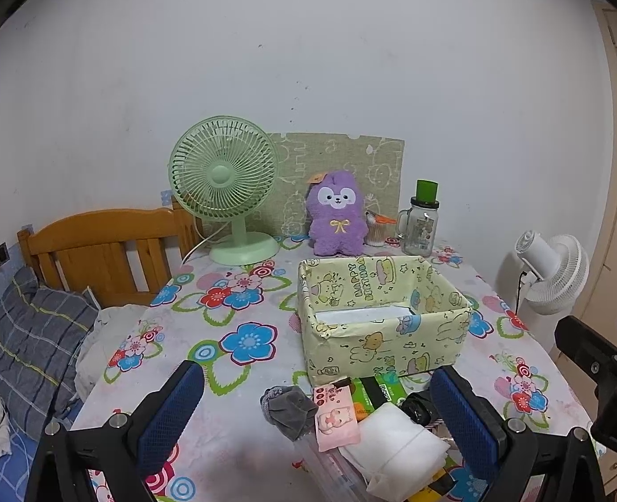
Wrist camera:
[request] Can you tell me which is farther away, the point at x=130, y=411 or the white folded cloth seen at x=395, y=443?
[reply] the point at x=130, y=411
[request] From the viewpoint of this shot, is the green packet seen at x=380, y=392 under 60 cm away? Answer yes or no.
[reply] yes
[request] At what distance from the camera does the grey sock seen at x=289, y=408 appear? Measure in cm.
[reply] roughly 22.7 cm
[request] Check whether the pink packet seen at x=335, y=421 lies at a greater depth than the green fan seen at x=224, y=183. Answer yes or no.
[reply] no
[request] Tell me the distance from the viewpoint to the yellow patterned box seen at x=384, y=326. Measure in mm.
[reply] roughly 256 mm
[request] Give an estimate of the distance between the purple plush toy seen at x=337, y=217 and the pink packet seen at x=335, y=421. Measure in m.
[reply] roughly 0.479 m
